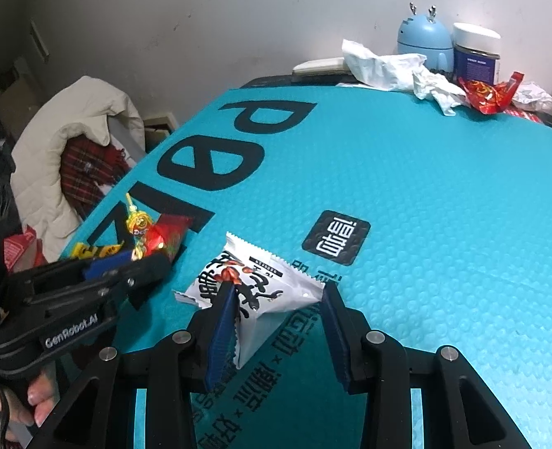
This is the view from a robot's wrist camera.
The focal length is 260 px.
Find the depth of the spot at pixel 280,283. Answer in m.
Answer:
roughly 0.123 m
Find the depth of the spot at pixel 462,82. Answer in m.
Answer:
roughly 0.217 m
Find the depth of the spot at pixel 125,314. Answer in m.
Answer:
roughly 0.178 m
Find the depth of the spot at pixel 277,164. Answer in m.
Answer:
roughly 0.242 m
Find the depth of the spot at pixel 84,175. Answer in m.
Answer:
roughly 0.635 m
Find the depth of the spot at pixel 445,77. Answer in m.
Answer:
roughly 0.233 m
